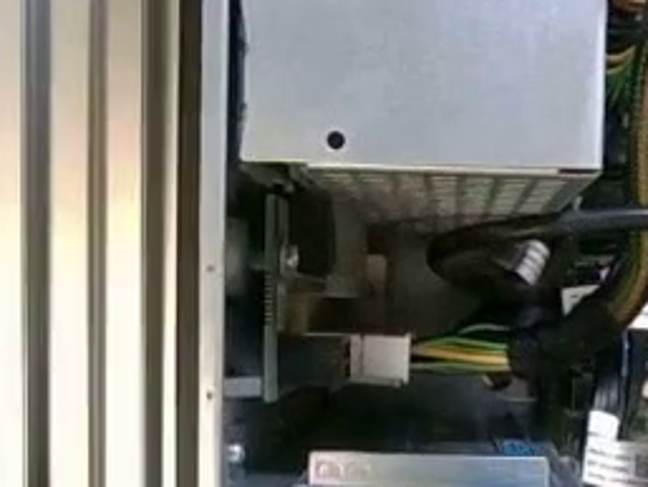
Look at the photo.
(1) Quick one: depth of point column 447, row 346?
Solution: About 245 mm.
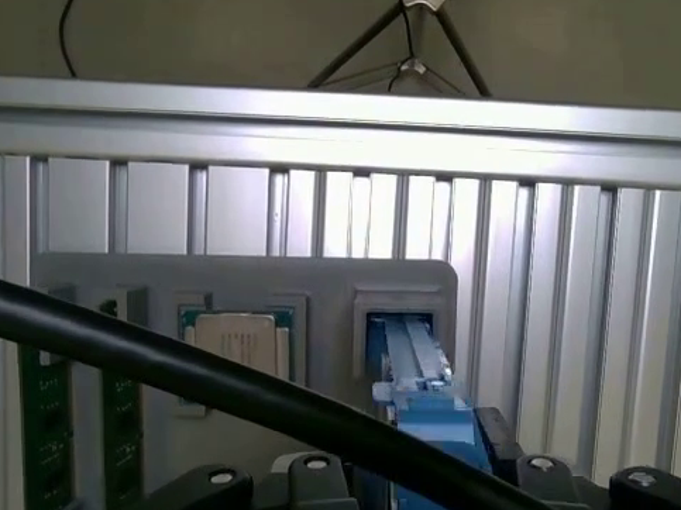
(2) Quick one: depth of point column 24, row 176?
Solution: About 282 mm.
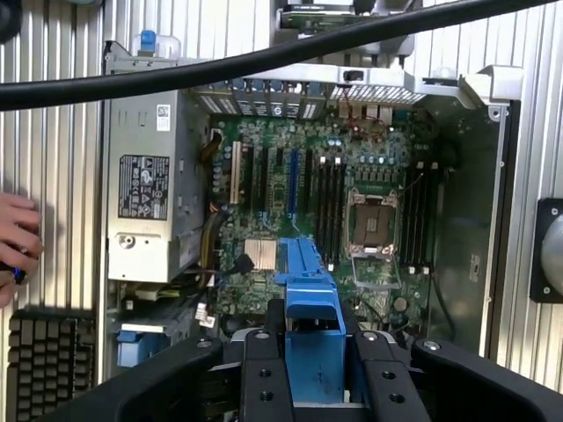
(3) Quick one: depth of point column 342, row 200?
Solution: About 497 mm.
